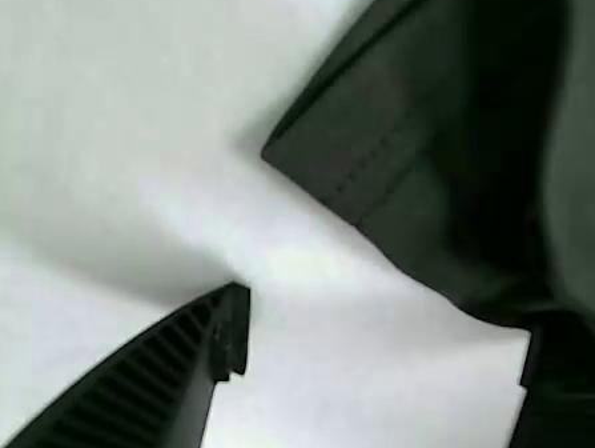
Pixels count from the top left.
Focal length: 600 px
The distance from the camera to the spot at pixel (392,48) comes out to 8.9 cm.
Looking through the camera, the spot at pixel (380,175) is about 9.8 cm away.
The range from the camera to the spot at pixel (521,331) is 11.5 cm.
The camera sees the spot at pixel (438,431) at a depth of 13.0 cm.
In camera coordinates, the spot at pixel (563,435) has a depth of 8.8 cm.
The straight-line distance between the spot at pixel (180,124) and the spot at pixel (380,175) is 3.3 cm.
